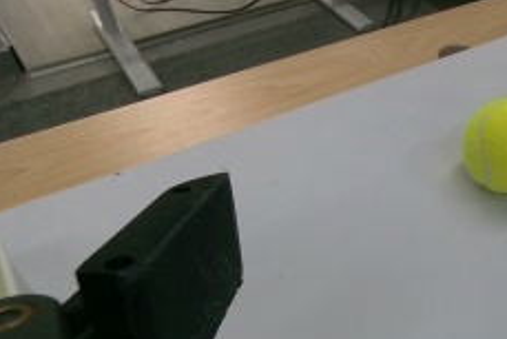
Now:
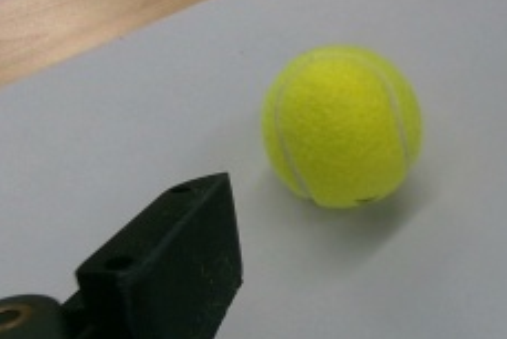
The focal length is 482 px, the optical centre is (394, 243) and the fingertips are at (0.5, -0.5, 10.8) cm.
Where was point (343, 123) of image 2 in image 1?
out of view
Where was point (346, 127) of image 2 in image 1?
out of view
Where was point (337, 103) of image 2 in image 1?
out of view
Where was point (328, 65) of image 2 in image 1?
out of view
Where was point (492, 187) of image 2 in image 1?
out of view
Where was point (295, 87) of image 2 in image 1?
[494, 115]
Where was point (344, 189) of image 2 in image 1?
out of view
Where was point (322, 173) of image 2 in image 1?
[504, 164]
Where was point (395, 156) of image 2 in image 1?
out of view
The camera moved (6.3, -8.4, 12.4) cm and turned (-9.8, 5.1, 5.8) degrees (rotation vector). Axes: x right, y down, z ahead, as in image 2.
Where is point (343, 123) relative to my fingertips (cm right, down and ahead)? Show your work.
Match in image 1: out of view, so can't triangulate
Depth by eye ≈ 17.4 cm
Right of the camera = (x − centre x) × depth ÷ focal length = (343 − 394) × 17.4 ÷ 482 = -1.8 cm
Down from the camera = (y − centre y) × depth ÷ focal length = (123 − 243) × 17.4 ÷ 482 = -4.3 cm
Offset = (right, down, depth) − fingertips = (-1.8, -4.3, 17.4) − (0.5, -0.5, 10.8) = (-2.3, -3.8, 6.6) cm
Is that point where the fingertips would close? no
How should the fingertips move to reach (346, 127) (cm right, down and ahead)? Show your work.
Match in image 1: out of view, so can't triangulate
Depth by eye ≈ 17.5 cm
Right of the camera = (x − centre x) × depth ÷ focal length = (346 − 394) × 17.5 ÷ 482 = -1.7 cm
Down from the camera = (y − centre y) × depth ÷ focal length = (127 − 243) × 17.5 ÷ 482 = -4.2 cm
Offset = (right, down, depth) − fingertips = (-1.7, -4.2, 17.5) − (0.5, -0.5, 10.8) = (-2.2, -3.7, 6.7) cm
Is that point where the fingertips would close? no
